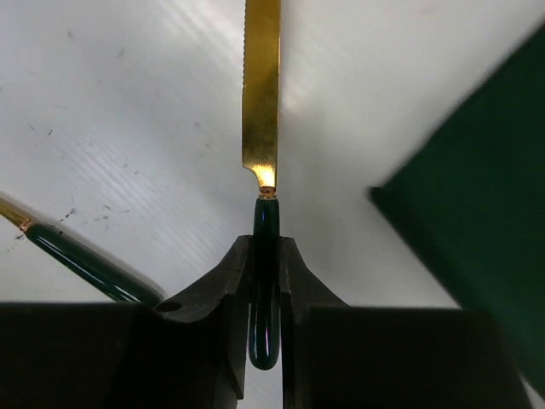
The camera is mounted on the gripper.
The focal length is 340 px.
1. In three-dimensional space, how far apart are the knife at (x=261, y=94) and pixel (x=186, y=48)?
6.6 cm
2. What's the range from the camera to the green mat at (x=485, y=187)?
16.6 cm
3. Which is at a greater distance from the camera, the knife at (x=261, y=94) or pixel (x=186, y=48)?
Pixel (x=186, y=48)
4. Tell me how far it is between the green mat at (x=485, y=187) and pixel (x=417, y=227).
3.8 cm
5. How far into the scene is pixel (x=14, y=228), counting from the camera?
18.2 cm
